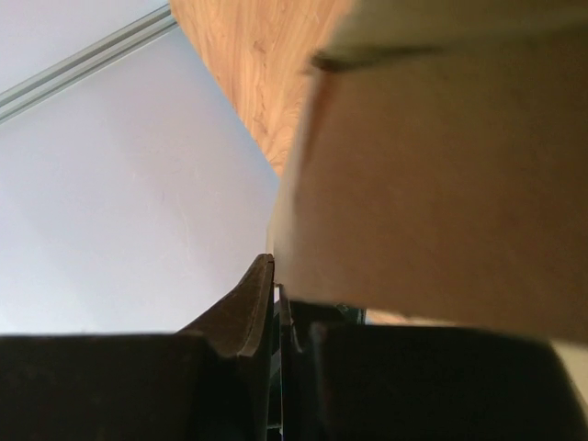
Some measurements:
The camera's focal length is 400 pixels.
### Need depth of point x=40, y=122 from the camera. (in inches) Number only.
26.9

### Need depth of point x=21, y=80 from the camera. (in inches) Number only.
25.7

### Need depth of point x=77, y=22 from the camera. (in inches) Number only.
23.8

